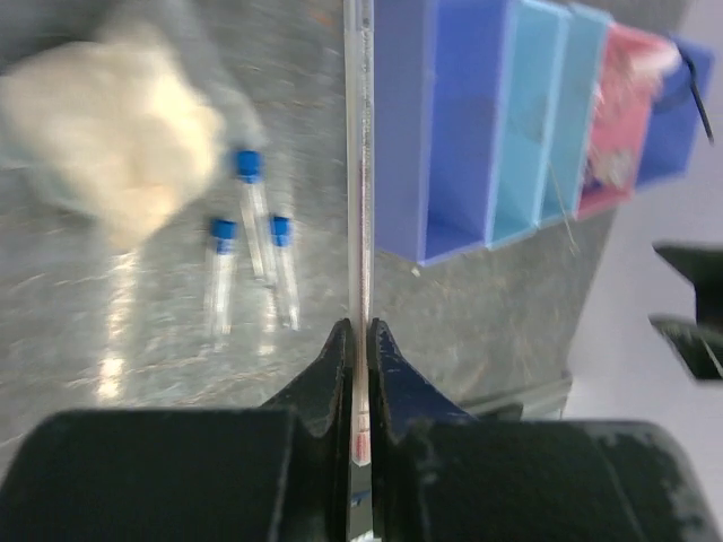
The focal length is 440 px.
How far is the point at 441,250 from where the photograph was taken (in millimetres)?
306

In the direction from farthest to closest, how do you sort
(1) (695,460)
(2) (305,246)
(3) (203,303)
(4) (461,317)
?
1. (1) (695,460)
2. (4) (461,317)
3. (2) (305,246)
4. (3) (203,303)

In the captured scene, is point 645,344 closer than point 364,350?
No

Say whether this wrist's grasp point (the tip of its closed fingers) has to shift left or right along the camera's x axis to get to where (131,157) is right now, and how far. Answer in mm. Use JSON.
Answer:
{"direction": "left", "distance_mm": 102}

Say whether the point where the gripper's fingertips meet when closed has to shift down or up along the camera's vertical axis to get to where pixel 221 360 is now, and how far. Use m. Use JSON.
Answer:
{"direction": "down", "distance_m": 0.039}

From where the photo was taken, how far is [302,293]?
31.9 centimetres

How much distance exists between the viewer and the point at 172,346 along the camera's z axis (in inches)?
10.35

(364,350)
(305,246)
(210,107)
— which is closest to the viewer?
(364,350)

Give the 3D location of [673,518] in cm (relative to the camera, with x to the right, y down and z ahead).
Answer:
(2.0, 1.6, 2.9)

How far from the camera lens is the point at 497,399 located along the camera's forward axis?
1.985 feet

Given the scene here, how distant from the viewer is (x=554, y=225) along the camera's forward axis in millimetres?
569

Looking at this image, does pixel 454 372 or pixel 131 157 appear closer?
pixel 131 157

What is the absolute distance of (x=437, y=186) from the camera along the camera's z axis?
34.8 centimetres

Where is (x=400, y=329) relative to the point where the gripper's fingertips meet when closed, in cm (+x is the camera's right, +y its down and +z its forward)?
(3.2, 3.3, 26.1)

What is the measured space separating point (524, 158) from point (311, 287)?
0.670 feet

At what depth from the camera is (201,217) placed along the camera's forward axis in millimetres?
253

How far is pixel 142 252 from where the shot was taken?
0.236 meters

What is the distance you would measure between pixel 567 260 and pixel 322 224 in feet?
1.488

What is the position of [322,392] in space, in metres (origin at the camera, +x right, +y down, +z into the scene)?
(-0.009, 0.023, 0.086)

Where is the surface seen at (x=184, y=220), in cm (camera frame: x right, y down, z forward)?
(-10.2, -2.9, 24.6)

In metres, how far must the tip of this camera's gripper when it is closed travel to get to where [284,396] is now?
0.067

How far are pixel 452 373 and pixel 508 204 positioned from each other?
209 millimetres

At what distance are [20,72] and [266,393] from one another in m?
0.233

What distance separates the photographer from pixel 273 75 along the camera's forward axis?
0.257 meters

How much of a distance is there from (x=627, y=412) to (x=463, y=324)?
17.96 inches

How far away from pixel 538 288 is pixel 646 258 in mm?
269
